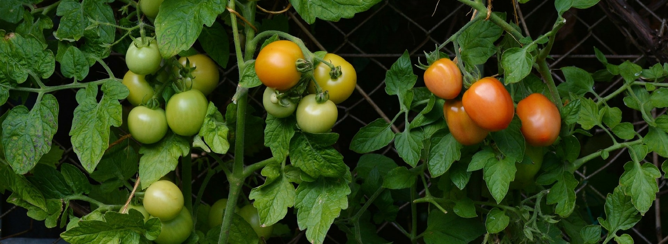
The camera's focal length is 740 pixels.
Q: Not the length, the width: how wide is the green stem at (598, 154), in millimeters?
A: My estimate is 6 millimeters.
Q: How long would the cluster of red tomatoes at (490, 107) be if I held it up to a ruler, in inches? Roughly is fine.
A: Around 6 inches long.
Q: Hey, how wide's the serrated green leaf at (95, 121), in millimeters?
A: roughly 53 millimeters
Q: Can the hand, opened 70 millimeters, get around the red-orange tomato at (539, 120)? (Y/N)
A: Y
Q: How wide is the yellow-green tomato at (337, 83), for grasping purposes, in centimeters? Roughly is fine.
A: The yellow-green tomato at (337, 83): about 5 centimeters.
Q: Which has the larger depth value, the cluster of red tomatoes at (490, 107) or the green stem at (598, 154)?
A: That's the green stem.
